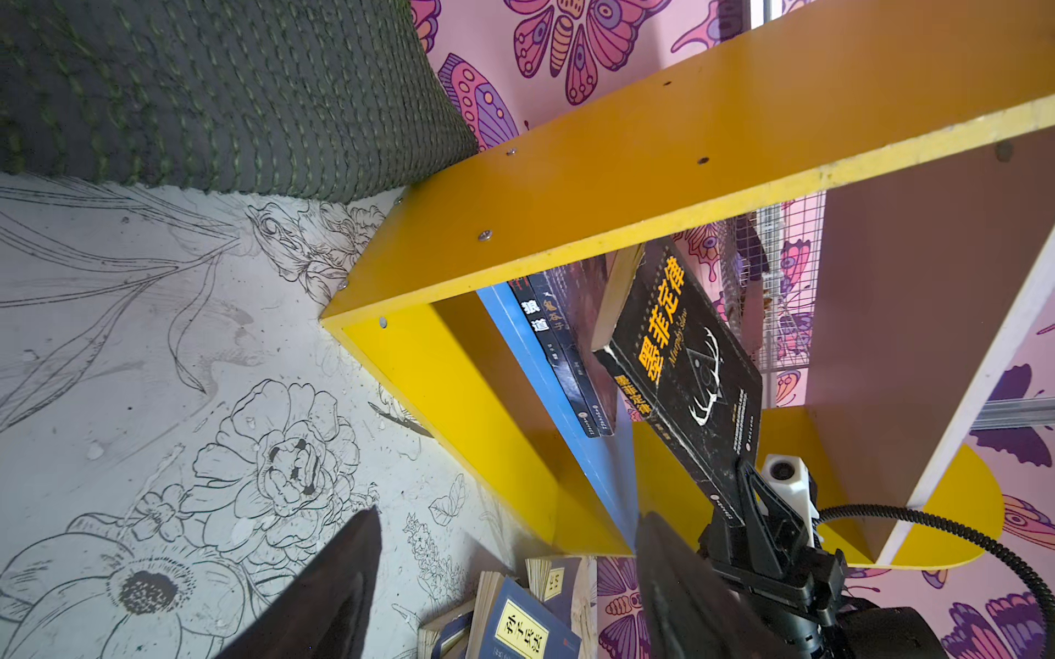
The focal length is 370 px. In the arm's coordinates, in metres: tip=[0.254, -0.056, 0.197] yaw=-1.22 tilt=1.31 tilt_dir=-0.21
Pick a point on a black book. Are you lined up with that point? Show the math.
Black book: pixel (569, 286)
Going straight down, the gripper lands at: (122, 535)
Offset right in the image ≈ 0.142 m
Offset up in the image ≈ 0.157 m
Image right, in the arm's axes = (cos(yaw), sin(yaw)) = (cos(-1.22), sin(-1.22)) = (0.344, -0.939)
Image up, in the arm's axes = (-sin(yaw), cos(yaw)) = (0.939, 0.344)
Move = offset right × image right + offset up × image up = 0.142 × (0.344, -0.939) + 0.157 × (0.939, 0.344) = (0.196, -0.079) m
Goal = tip + move = (0.254, -0.056) + (0.196, -0.079) = (0.450, -0.135) m
Distance to move = √(0.196² + (-0.079)²) = 0.211 m
Lined up (within 0.02 m)? 0.211 ≥ 0.02, so no
